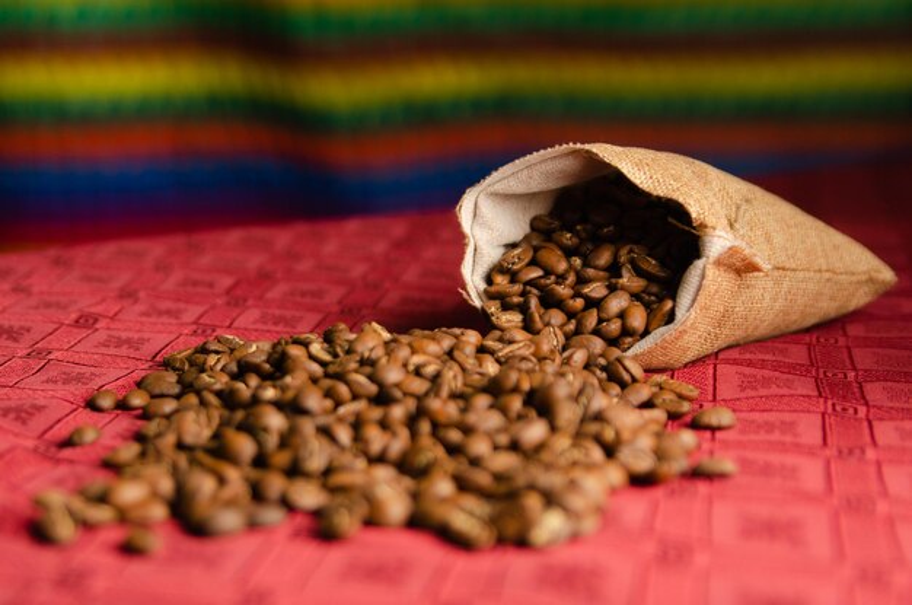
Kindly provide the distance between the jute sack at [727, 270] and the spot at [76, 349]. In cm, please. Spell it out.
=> twenty centimetres
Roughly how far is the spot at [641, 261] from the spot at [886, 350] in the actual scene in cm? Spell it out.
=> eight centimetres
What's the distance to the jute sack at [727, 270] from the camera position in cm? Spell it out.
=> fifty centimetres
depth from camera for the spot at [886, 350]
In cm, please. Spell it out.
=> fifty-three centimetres
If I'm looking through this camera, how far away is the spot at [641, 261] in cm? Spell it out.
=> fifty-one centimetres
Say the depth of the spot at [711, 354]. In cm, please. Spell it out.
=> fifty-two centimetres
